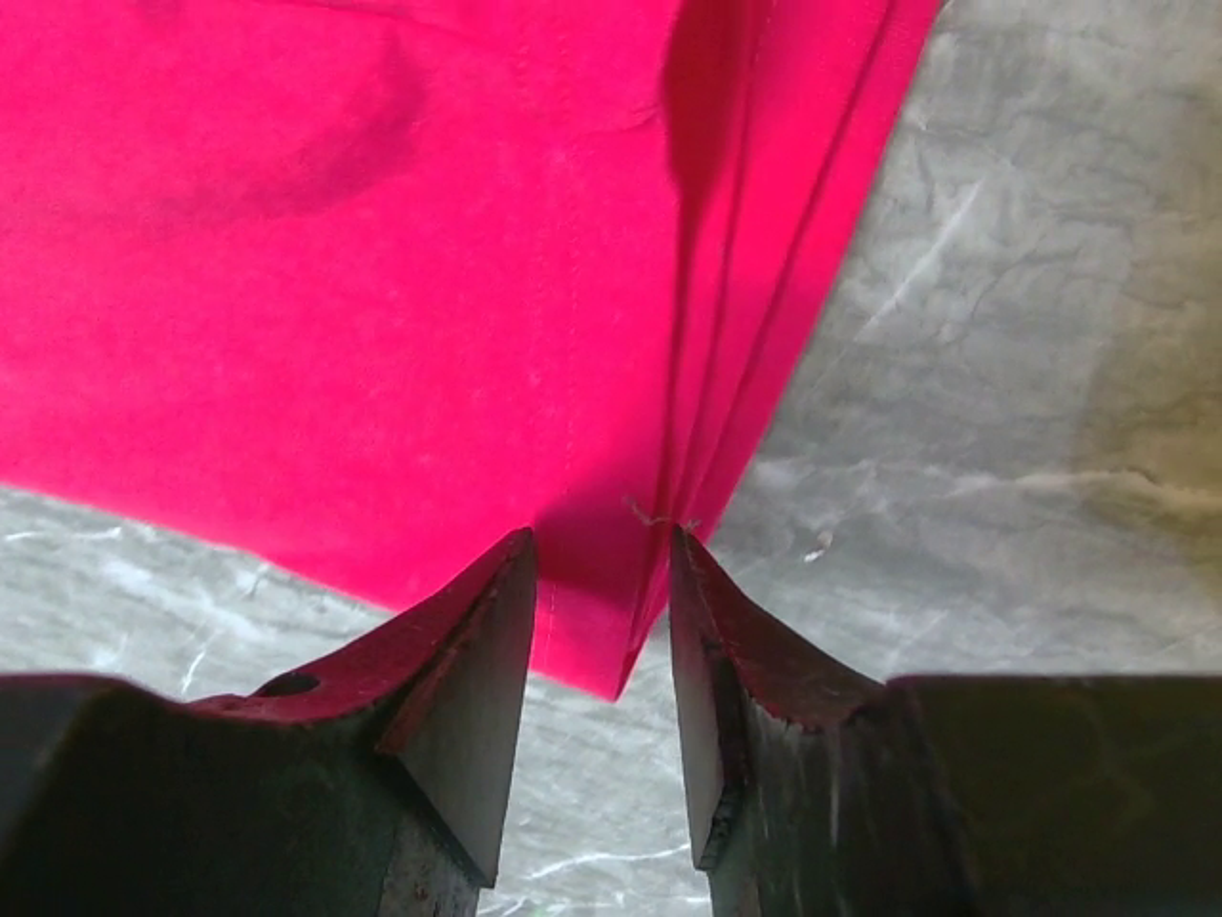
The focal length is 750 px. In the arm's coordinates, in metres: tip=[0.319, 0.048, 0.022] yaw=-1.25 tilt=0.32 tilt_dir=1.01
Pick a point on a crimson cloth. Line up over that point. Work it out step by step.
Crimson cloth: at (379, 285)
Going straight down, the gripper lands at: (606, 525)
Offset right in the image ≈ -0.041 m
Offset up in the image ≈ 0.048 m
Image right, in the arm's axes = (cos(yaw), sin(yaw)) = (cos(-1.25), sin(-1.25)) = (0.315, -0.949)
Image up, in the arm's axes = (-sin(yaw), cos(yaw)) = (0.949, 0.315)
Move = offset right × image right + offset up × image up = -0.041 × (0.315, -0.949) + 0.048 × (0.949, 0.315) = (0.033, 0.054) m
Goal = tip + move = (0.319, 0.048) + (0.033, 0.054) = (0.352, 0.102) m
Length of the move = √(0.033² + 0.054²) = 0.063 m
Lined up before the move (within 0.02 m)? 0.063 ≥ 0.02, so no
